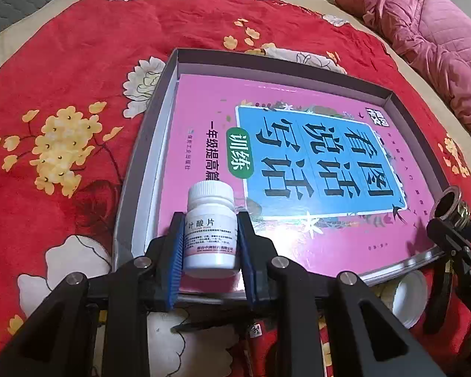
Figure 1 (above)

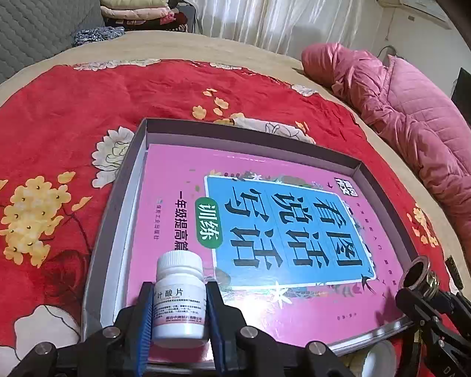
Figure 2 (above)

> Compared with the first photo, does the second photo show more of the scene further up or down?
Up.
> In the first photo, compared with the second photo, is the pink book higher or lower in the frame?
Higher.
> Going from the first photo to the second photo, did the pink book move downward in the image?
Yes.
